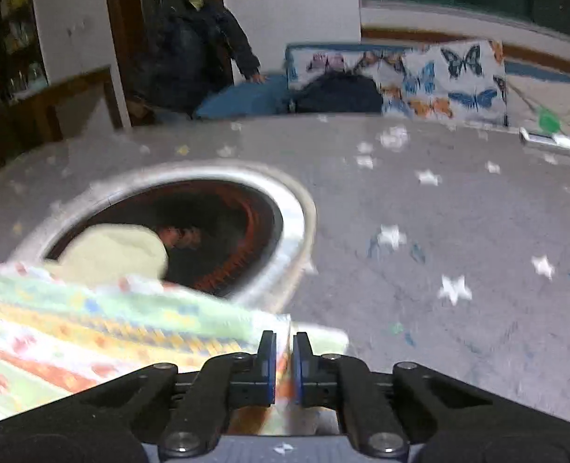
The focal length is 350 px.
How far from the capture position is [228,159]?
405 mm

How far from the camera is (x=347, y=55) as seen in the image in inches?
60.95

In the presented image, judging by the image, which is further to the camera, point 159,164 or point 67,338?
point 159,164

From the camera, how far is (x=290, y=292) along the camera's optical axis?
8.25 inches

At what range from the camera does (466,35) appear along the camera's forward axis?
140.4 centimetres

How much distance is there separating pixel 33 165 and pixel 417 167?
2.221 feet

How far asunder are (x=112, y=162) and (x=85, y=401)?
0.475 metres

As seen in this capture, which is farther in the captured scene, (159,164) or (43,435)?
(159,164)

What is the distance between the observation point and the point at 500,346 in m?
0.156

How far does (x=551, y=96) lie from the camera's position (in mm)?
1225

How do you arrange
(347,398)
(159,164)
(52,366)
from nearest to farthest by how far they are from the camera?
(347,398)
(52,366)
(159,164)

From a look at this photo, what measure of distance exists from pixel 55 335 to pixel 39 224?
0.744 feet

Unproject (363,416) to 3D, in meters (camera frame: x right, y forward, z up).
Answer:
(0.016, 0.062, -0.037)

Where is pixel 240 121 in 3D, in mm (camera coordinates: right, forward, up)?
(-70, 538, 177)

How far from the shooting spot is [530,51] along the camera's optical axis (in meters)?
1.270

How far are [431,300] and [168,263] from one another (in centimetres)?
18.3

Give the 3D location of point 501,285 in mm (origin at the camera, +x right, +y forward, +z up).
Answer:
(142, 194, -33)

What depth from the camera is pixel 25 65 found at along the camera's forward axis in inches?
83.75

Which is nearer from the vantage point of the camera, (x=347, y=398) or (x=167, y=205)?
(x=347, y=398)

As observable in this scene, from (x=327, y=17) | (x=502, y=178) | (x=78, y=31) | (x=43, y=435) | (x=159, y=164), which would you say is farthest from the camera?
(x=78, y=31)

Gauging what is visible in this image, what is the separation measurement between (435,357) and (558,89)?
5.946 ft

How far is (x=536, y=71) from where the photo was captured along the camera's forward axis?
1.272 metres

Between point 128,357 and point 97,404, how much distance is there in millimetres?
102
